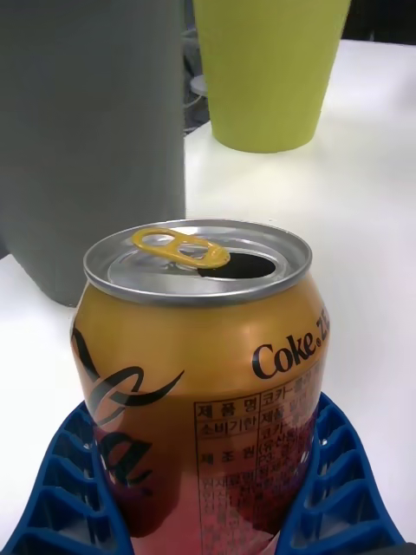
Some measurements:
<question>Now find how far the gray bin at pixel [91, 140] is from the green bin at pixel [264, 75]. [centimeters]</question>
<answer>29.8 cm</answer>
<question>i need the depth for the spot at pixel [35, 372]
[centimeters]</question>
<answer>27.0 cm</answer>
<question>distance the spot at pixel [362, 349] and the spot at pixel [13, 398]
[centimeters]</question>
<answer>27.3 cm</answer>
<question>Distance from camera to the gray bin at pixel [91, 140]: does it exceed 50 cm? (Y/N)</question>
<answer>N</answer>
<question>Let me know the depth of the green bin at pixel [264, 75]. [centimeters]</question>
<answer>40.3 cm</answer>
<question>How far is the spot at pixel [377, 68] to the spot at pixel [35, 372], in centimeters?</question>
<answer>81.7 cm</answer>
